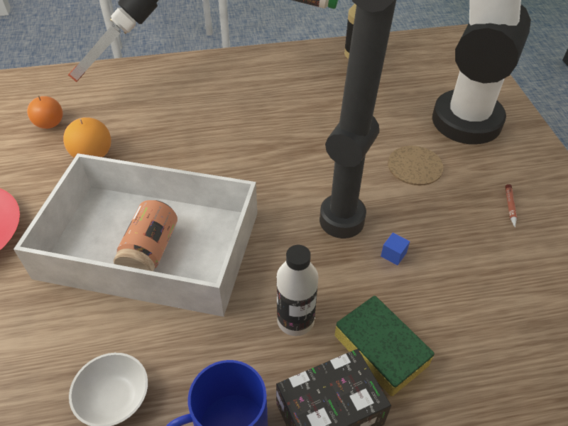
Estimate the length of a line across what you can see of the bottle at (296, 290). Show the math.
True size ≈ 5.1 cm
Opposite edges: (277, 290), (317, 290)
Size in the image = 317 - 277 = 40 px
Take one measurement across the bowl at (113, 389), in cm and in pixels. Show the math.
True size ≈ 9.4 cm
Opposite edges: (69, 389), (146, 389)
Size in the image = 146 - 69 = 77 px
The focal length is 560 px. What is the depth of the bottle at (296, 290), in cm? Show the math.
Distance from the camera = focal length · true size / size in the image = 560 · 5.1 / 40 = 71.4 cm
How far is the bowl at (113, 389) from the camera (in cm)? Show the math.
Distance from the camera = focal length · true size / size in the image = 560 · 9.4 / 77 = 68.4 cm
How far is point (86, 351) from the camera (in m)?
0.76
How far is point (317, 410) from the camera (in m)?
0.65
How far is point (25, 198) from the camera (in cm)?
94.4
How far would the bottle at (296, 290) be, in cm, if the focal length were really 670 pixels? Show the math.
Distance from the camera = focal length · true size / size in the image = 670 · 5.1 / 40 = 85.4 cm
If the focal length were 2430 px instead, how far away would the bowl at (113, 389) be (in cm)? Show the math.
Distance from the camera = focal length · true size / size in the image = 2430 · 9.4 / 77 = 296.6 cm
